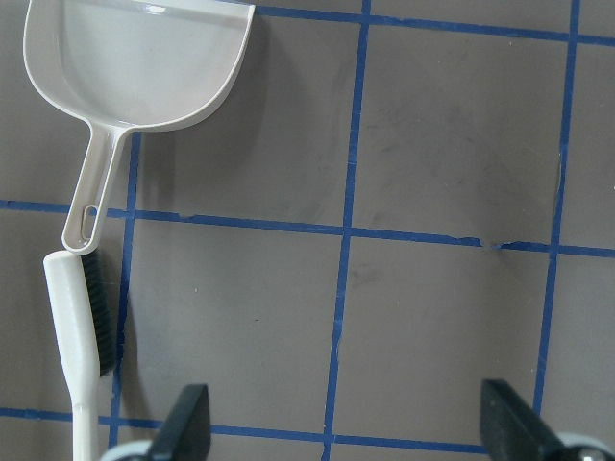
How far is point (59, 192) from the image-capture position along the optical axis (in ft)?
1.633

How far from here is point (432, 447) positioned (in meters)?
0.511

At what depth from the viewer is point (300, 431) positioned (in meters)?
0.510

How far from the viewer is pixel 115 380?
0.505m

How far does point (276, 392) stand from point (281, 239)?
0.175m

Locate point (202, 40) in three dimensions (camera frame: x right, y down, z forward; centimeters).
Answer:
(-12.4, -20.9, 49.6)

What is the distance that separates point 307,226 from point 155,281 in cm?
18.3

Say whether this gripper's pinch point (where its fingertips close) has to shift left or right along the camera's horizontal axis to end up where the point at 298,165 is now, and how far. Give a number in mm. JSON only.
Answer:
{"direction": "left", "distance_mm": 28}

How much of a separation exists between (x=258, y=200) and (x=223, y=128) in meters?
0.090

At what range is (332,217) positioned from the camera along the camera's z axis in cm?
50.3

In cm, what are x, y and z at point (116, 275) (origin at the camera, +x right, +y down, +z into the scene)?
(-22.2, 5.4, 50.2)

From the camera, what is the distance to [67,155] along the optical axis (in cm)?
49.7

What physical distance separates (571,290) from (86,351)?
1.742ft

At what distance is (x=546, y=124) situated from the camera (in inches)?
19.83

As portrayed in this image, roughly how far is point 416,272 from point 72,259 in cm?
36.4

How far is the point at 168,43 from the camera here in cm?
49.6

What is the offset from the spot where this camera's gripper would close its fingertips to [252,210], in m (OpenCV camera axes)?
(-0.080, -0.079, 0.342)

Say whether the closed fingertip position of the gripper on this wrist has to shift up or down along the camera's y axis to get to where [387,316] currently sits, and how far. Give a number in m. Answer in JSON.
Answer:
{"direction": "down", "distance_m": 0.042}

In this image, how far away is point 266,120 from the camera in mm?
499

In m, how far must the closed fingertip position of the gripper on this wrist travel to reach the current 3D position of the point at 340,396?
0.374

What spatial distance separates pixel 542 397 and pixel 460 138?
0.313m

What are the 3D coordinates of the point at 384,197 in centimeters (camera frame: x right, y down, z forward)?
(8.1, -3.4, 50.4)
